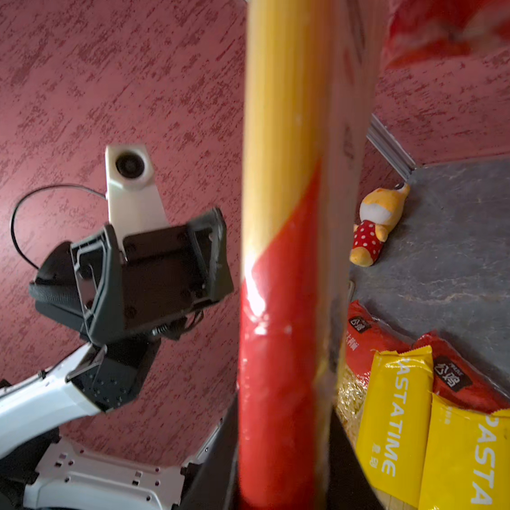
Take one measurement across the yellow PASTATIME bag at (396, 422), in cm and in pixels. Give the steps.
Real span ~ 7.6 cm
Endpoints: (362, 417), (428, 427)
Span in the image = sqrt((428 - 362)**2 + (427 - 417)**2) = 67 px
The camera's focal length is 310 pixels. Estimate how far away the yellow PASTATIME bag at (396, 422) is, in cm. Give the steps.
Depth = focal length * real span / span in the image = 310 * 7.6 / 67 = 35.2 cm
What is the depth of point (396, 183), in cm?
85.5
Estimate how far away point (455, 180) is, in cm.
63.8
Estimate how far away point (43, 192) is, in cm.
63.5
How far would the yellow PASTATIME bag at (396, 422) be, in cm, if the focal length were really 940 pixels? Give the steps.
Depth = focal length * real span / span in the image = 940 * 7.6 / 67 = 106.6 cm
